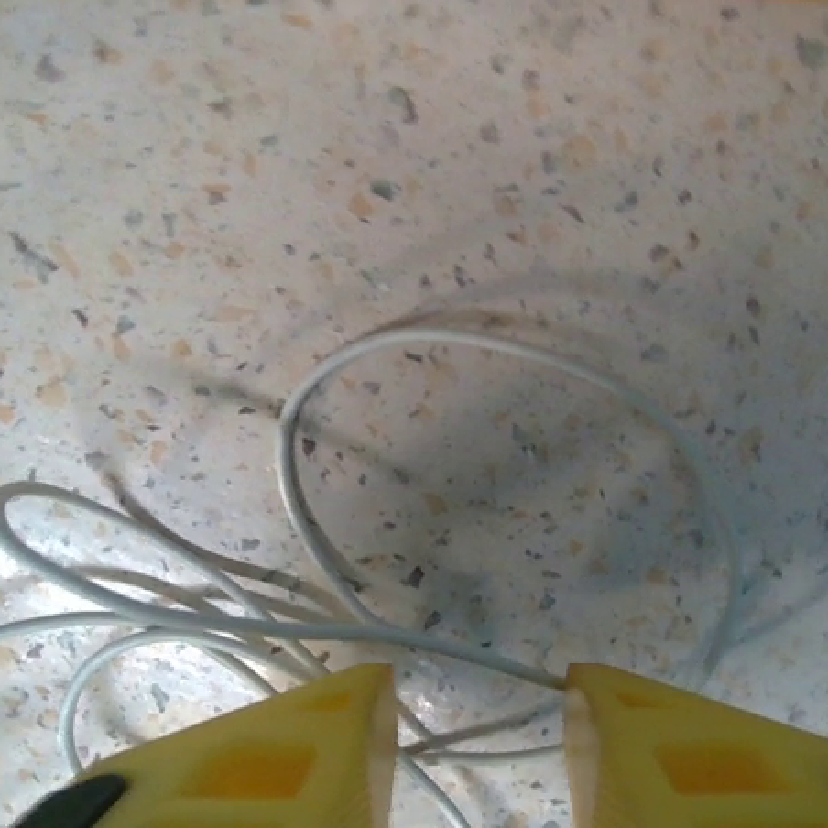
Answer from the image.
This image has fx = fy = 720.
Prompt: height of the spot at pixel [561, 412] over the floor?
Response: roughly 0.000 metres

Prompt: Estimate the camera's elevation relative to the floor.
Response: roughly 0.097 metres

